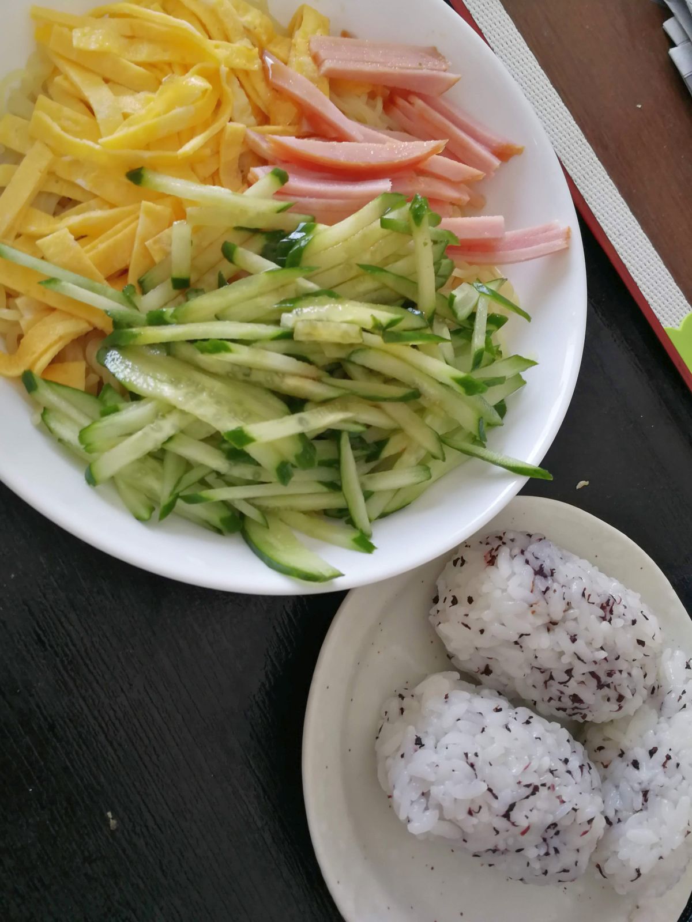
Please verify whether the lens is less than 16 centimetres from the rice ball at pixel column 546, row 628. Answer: nope
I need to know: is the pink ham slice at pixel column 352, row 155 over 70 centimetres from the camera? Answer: nope
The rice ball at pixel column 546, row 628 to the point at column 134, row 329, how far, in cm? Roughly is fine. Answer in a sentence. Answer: I'd say 16 centimetres.
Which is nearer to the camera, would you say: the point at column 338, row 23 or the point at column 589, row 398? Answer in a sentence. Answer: The point at column 338, row 23 is closer to the camera.
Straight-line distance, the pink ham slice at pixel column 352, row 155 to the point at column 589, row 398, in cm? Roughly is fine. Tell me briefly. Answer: roughly 13 centimetres
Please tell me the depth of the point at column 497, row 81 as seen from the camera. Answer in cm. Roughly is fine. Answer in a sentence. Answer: It's roughly 32 centimetres from the lens.
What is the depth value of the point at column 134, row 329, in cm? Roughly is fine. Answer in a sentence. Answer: That's 28 centimetres.
